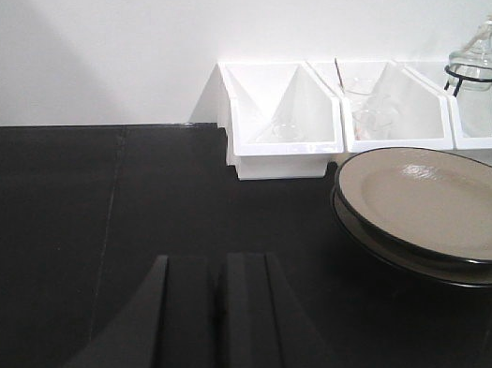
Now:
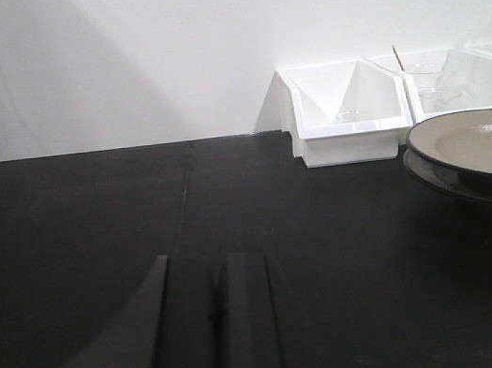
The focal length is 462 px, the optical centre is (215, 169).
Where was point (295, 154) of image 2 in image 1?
[229, 162]
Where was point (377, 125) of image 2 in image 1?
[309, 149]
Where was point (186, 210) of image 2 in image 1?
[112, 224]
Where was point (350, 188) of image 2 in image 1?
[277, 213]
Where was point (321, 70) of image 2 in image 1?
[263, 69]
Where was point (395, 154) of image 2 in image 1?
[323, 174]
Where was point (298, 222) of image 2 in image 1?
[224, 253]
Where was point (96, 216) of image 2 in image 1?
[12, 223]
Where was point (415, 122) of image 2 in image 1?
[346, 150]
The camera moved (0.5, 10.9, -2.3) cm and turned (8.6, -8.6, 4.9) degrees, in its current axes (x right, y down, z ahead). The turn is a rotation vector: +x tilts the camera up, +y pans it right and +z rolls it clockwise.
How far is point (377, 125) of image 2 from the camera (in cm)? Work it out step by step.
Match in image 1: (309, 149)
Lens distortion: small
Corrected for the turn = (309, 149) rotated by (-8.6, 8.6, -4.9) degrees = (385, 208)
Disparity in y = 208 - 125 = 83 px
Pixels from centre = 208 - 169 = 39 px
Depth = (focal length × move down - pixels from centre × move ahead) / disparity = (462 × 10.9 - 39 × (-2.3)) / 83 = (5035.8 - (-89.7)) / 83 = 5125.5 / 83 = 61.8 cm
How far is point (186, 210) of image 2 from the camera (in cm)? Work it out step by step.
Match in image 1: (112, 224)
Lens distortion: small
Corrected for the turn = (112, 224) rotated by (-8.6, 8.6, -4.9) degrees = (189, 300)
Disparity in y = 300 - 210 = 90 px
Pixels from centre = 300 - 169 = 131 px
Depth = (focal length × move down - pixels from centre × move ahead) / disparity = (462 × 10.9 - 131 × (-2.3)) / 90 = (5035.8 - (-301.3)) / 90 = 5337.1 / 90 = 59.3 cm
